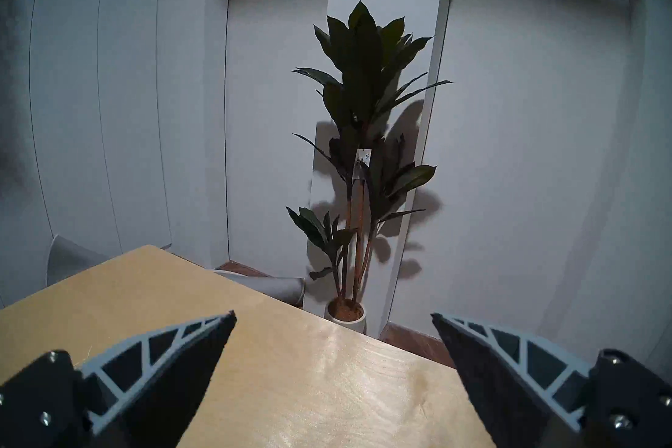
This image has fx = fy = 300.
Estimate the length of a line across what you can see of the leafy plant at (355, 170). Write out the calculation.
Physical size ≈ 112.8 cm
Edges: (336, 291), (379, 26)
Size in pixels = sqrt((379 - 336)^2 + (291 - 26)^2) = 268 px
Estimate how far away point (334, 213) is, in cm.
152.7
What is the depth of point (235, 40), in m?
1.666
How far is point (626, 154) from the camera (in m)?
0.904
